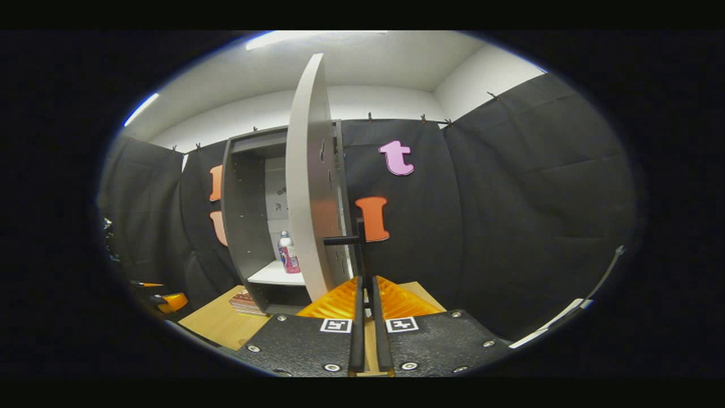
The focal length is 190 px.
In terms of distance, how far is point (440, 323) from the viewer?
2.19 inches

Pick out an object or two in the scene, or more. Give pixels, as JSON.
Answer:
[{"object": "bottle", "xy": [289, 253]}, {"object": "door", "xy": [309, 181]}]

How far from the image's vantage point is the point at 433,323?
56 mm
